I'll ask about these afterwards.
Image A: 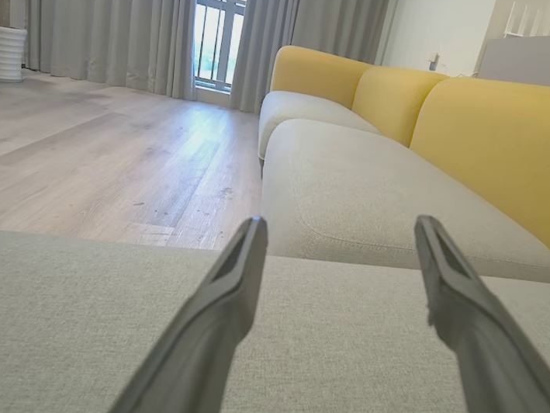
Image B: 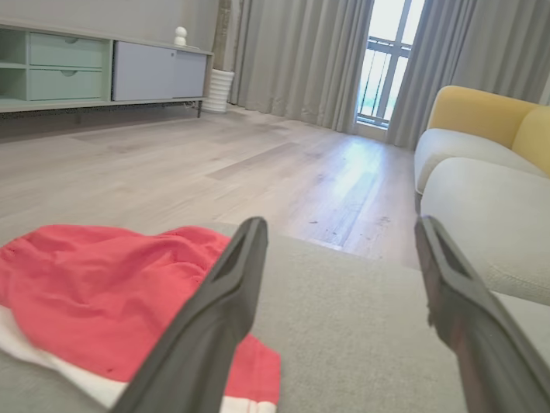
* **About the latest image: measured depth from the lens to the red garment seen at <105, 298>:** 0.3 m
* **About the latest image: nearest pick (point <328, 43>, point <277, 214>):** Point <277, 214>
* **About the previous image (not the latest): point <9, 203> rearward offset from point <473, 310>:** 1.2 m
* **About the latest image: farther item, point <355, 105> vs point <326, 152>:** Point <355, 105>
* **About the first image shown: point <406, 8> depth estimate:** 2.8 m
